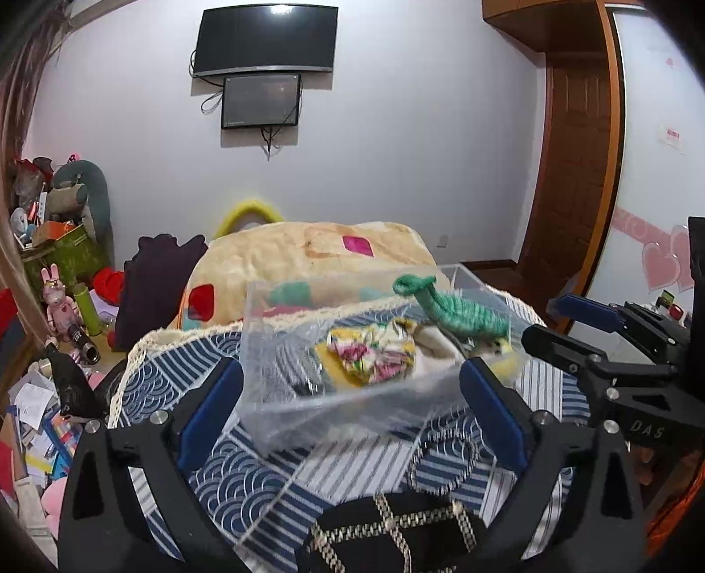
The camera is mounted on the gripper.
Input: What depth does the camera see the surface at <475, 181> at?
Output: 174.0 cm
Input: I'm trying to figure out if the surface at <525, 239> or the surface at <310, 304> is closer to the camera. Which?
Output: The surface at <310, 304>
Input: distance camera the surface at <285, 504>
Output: 15.4 cm
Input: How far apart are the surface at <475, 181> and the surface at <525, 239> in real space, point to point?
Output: 78.9 cm
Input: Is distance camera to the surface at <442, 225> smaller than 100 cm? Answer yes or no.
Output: No
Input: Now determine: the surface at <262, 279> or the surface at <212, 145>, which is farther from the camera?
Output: The surface at <212, 145>
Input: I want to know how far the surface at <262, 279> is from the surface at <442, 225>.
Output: 154.1 cm
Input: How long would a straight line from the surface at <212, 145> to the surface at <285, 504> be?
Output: 153.0 cm
